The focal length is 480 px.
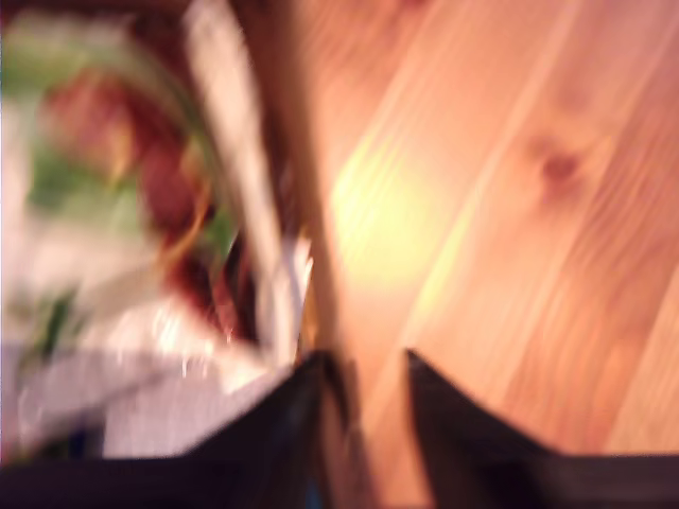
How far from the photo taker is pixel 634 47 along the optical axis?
0.671ft

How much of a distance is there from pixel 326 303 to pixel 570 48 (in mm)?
146

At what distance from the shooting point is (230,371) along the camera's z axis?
15.3cm

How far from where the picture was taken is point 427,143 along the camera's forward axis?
0.18 meters

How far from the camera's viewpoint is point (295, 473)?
0.10 meters

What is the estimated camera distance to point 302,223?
0.570 feet

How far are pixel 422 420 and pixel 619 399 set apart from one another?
0.414 feet

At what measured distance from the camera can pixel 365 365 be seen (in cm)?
17.3

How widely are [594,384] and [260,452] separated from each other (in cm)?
15.5

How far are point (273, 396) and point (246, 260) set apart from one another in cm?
6.4

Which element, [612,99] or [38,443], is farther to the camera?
[612,99]

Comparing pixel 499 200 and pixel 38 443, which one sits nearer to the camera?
pixel 38 443

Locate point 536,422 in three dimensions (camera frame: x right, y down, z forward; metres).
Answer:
(0.072, 0.062, 0.183)

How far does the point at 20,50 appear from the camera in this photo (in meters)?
0.16

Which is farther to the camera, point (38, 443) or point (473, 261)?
point (473, 261)

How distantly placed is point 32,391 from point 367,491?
113 millimetres

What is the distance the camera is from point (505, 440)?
0.273 feet

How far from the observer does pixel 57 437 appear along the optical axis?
146 mm

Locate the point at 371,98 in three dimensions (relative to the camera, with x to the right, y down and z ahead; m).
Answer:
(0.009, -0.062, 0.182)

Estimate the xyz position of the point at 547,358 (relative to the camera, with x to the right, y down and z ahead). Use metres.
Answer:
(0.077, 0.038, 0.186)

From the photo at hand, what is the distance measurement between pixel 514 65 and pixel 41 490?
0.663ft
